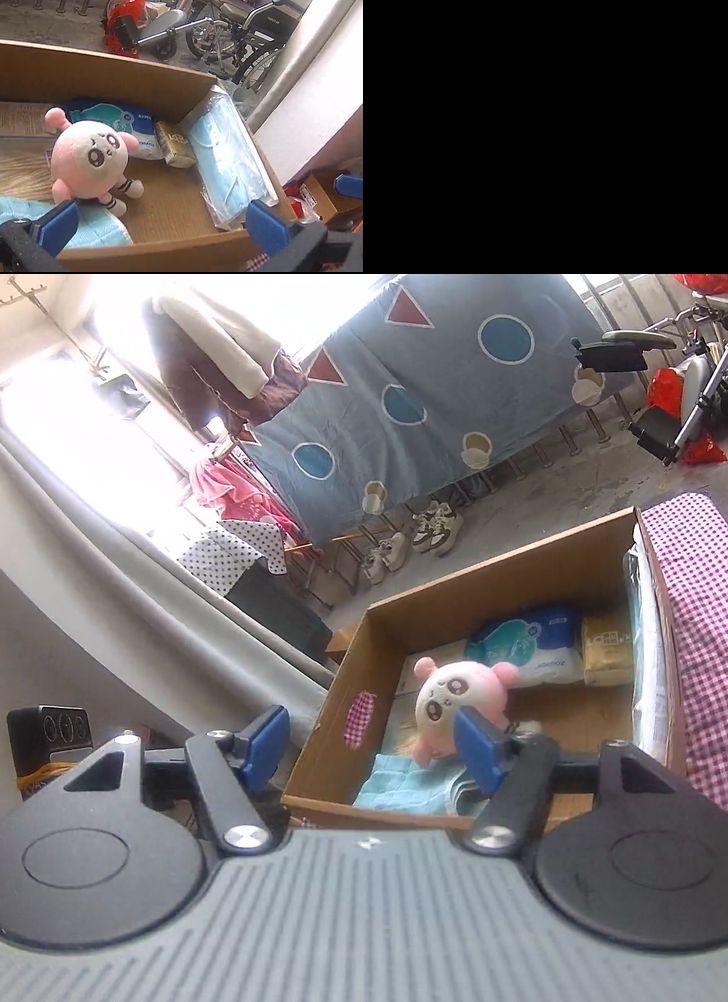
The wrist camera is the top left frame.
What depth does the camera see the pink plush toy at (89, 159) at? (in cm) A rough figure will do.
approx. 32 centimetres
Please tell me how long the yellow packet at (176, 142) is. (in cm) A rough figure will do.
approx. 8 centimetres
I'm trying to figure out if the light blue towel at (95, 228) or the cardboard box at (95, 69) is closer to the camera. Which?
the light blue towel
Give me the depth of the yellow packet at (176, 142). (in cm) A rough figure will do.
approx. 47 centimetres
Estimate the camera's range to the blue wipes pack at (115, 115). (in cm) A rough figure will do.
approx. 45 centimetres
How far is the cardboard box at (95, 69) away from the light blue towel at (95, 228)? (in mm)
approx. 226 millimetres
